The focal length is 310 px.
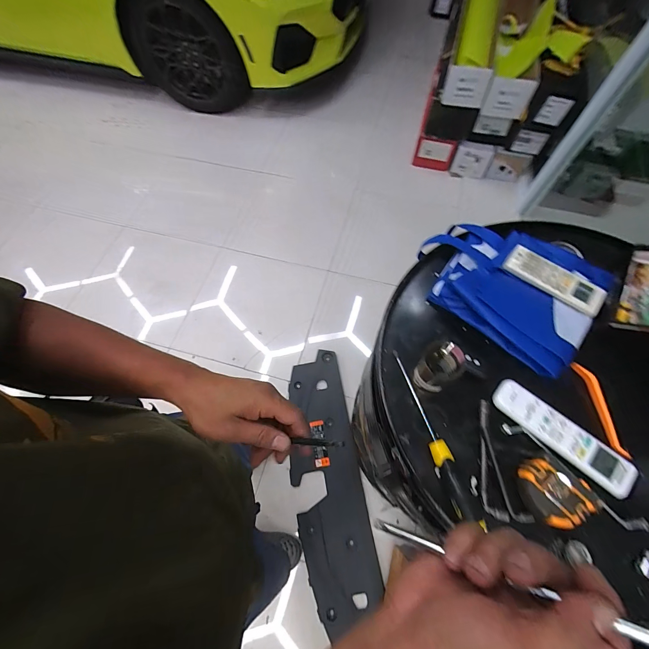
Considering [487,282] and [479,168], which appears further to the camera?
[479,168]

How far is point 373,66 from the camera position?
2.100 metres

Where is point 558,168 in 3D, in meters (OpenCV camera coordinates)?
(1.128, -0.754, 1.499)

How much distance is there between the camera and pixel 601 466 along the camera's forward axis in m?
0.402

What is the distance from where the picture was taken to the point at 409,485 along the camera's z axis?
1.448 ft

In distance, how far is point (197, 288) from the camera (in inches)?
71.56

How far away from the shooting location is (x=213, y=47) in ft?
6.341

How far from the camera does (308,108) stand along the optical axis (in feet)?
7.317

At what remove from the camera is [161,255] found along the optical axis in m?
1.867

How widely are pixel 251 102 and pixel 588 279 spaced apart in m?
2.378

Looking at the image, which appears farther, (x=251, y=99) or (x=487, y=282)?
(x=251, y=99)

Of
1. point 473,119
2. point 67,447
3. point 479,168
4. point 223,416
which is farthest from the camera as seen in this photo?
point 479,168

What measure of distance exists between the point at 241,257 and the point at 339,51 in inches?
60.91

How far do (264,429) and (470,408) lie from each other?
1.043 ft

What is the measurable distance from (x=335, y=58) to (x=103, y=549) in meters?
2.649

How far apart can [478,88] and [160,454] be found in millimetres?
1906

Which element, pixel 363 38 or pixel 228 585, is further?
pixel 363 38

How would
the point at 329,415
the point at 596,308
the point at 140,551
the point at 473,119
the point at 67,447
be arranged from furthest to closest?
the point at 473,119
the point at 329,415
the point at 596,308
the point at 140,551
the point at 67,447

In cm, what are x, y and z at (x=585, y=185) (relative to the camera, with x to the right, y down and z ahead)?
(148.0, -78.7, 176.3)

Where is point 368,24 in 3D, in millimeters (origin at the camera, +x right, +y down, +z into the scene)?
(290, -1974, 2044)

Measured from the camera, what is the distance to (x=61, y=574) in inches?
7.12

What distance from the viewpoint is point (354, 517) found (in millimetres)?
1129

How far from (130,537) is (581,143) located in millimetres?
1984
